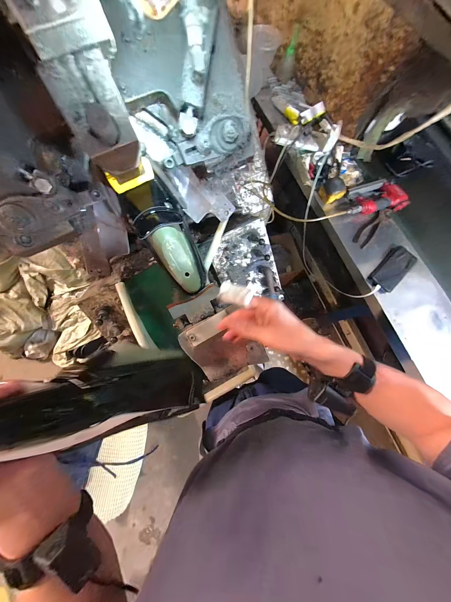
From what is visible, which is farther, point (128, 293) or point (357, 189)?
point (357, 189)

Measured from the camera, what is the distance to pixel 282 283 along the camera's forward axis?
1.623m

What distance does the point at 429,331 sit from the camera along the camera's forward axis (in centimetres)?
71.5

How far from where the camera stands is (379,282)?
72.4 centimetres

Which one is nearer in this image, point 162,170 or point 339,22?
point 162,170

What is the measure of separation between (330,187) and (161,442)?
1.739 metres

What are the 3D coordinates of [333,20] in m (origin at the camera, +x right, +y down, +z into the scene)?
(0.347, -0.902, 0.655)

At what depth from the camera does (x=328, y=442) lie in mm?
295

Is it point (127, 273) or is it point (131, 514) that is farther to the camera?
point (131, 514)

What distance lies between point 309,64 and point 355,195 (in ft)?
1.795

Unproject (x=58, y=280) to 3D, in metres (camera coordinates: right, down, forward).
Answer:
(-1.312, -0.164, 1.593)

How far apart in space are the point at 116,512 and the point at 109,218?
3.893 ft

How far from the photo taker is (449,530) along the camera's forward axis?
0.561 feet

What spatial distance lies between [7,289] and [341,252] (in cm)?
277.0

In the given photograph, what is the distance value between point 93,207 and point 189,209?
181mm

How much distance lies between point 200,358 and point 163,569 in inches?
9.77

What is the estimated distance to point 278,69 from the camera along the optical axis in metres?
0.933

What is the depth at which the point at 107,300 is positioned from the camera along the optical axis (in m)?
0.682

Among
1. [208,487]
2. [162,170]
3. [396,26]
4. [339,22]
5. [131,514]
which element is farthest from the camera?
[131,514]

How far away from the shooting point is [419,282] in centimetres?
73.9

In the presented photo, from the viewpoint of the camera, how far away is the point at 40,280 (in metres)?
1.740

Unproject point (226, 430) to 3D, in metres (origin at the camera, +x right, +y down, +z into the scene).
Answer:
(0.002, 0.297, 0.467)

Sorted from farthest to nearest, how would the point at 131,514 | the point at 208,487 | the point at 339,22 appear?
the point at 131,514 → the point at 339,22 → the point at 208,487
